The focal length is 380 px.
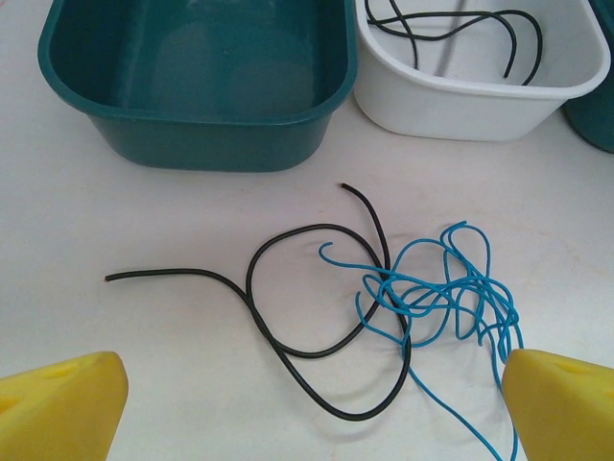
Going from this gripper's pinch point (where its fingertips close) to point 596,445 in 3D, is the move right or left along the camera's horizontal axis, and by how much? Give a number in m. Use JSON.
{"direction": "right", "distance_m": 0.049}

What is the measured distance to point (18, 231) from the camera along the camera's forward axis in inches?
8.35

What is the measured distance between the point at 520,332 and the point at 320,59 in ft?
0.748

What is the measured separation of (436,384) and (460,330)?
0.113 ft

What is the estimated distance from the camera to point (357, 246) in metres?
0.232

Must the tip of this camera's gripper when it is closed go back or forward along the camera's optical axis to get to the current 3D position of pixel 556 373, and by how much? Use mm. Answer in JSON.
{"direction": "back", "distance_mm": 18}

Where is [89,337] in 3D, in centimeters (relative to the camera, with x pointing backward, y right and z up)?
(-19.3, -11.3, -5.6)

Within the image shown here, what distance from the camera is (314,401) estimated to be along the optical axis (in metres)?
0.192

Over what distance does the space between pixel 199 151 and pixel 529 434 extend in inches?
7.45

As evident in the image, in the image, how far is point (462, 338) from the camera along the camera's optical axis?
0.213m

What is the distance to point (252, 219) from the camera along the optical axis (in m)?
0.231

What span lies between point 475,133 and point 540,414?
21.8 centimetres

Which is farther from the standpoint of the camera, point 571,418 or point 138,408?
point 138,408

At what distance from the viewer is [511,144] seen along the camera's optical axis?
0.918 ft

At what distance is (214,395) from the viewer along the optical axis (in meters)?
0.189

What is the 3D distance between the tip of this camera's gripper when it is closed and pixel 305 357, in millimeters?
111

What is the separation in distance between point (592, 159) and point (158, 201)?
312 millimetres

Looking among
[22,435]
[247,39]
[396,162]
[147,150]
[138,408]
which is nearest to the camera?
[22,435]

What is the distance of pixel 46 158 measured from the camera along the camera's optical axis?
0.233 metres

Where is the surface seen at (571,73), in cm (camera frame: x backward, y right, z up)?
(-25.2, 17.8, 10.6)

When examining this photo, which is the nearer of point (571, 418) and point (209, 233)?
point (571, 418)

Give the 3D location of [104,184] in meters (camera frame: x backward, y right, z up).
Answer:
(-0.230, -0.125, 0.028)

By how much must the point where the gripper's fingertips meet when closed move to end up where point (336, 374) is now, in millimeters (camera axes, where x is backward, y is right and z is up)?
(-106, 14, -41)

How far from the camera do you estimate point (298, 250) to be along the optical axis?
226mm

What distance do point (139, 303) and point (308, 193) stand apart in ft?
0.388

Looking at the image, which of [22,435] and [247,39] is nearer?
[22,435]

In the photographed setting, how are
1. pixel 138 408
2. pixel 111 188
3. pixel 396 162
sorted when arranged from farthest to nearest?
pixel 396 162 → pixel 111 188 → pixel 138 408
